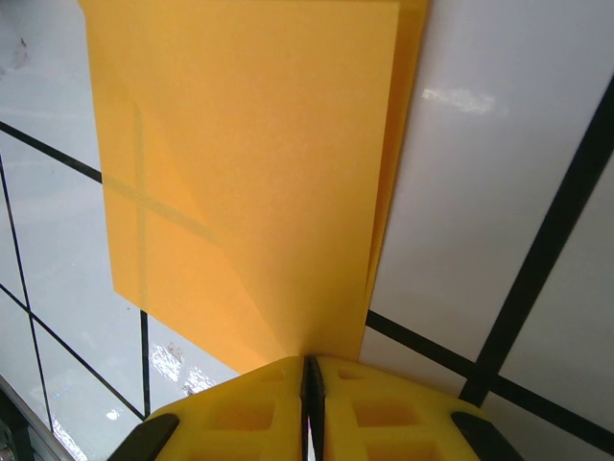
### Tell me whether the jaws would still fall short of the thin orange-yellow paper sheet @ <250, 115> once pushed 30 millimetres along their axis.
No.

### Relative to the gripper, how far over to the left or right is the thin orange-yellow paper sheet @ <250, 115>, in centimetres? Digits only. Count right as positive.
-1.4

